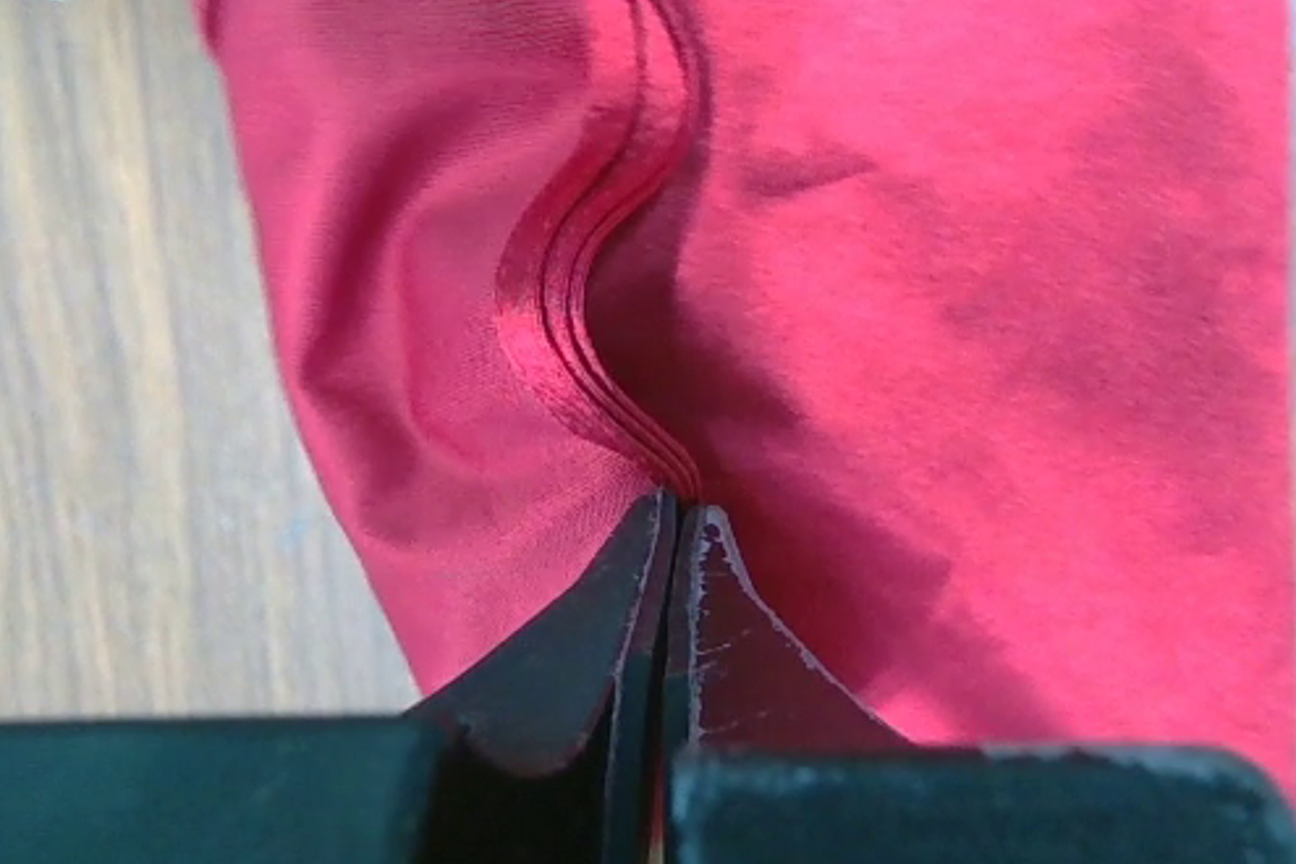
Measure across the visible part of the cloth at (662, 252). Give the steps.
True span: about 16.0 cm
Endpoints: (260, 252), (1286, 252)
Span in the image = 1286 - 260 = 1026 px
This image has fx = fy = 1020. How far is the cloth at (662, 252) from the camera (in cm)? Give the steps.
Depth = focal length * true span / span in the image = 1020 * 16.0 / 1026 = 15.9 cm
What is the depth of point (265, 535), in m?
0.20
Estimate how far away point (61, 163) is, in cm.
18.1
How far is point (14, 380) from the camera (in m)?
0.20
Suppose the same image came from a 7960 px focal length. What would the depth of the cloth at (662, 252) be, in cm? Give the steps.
Depth = focal length * true span / span in the image = 7960 * 16.0 / 1026 = 124.1 cm
